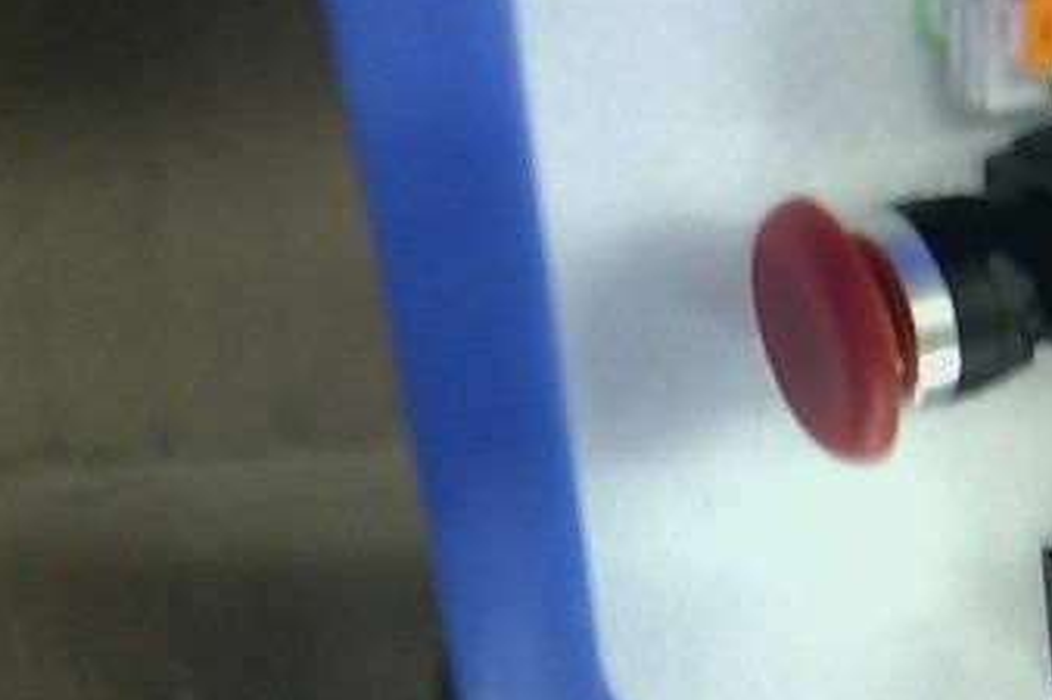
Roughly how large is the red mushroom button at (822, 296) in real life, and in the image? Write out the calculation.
Actual size ~ 4.0 cm
Endpoints: (790, 199), (877, 458)
Size in pixels = sqrt((877 - 790)**2 + (458 - 199)**2) = 273 px
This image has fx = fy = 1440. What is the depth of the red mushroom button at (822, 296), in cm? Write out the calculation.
Distance from the camera = focal length * actual size / size in pixels = 1440 * 4.0 / 273 = 21.1 cm
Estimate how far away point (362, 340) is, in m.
0.24
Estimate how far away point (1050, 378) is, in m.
0.25
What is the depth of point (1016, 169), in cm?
21.0
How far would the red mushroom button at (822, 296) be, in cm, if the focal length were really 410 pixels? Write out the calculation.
Distance from the camera = focal length * actual size / size in pixels = 410 * 4.0 / 273 = 6.0 cm
